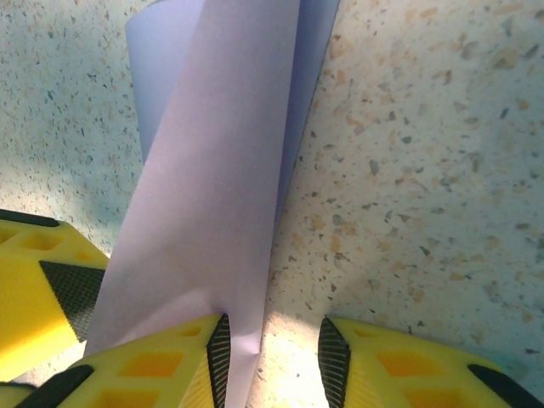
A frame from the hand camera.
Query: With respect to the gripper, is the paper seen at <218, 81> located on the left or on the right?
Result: To grasp the paper, the jaws have to slide left.
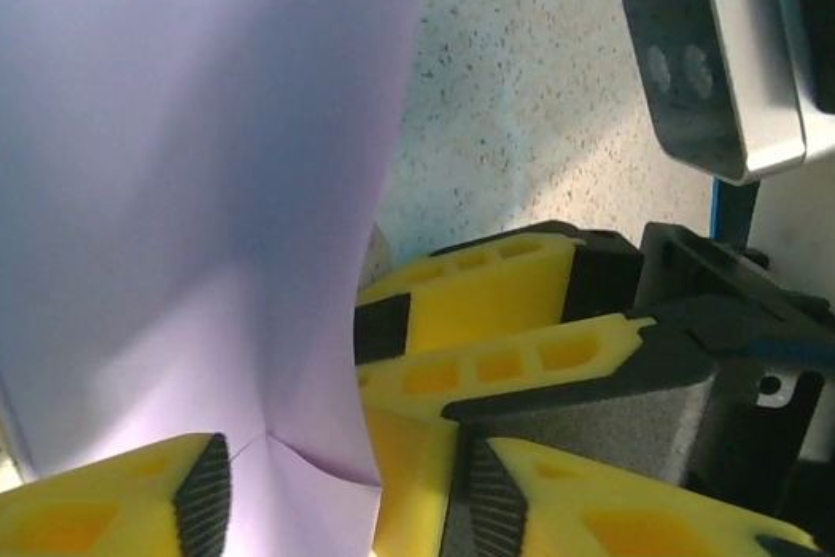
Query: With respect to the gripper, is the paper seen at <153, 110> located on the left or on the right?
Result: To grasp the paper seen at <153, 110>, the jaws have to slide left.
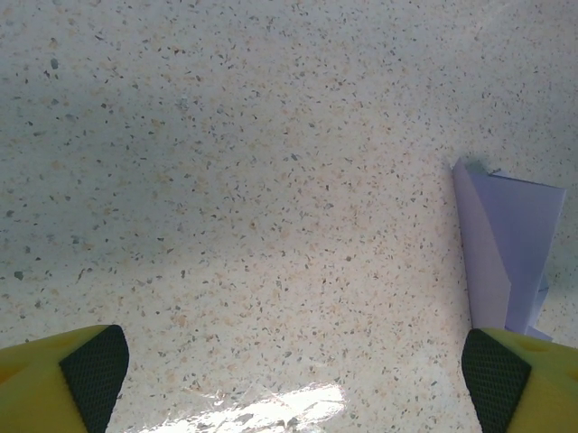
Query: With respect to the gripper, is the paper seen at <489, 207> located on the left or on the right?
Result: To grasp the paper, the jaws have to slide right.
